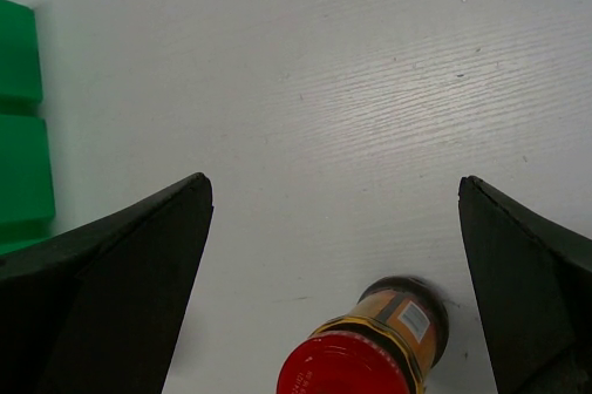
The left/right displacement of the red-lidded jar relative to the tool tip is 1.3 centimetres to the right.
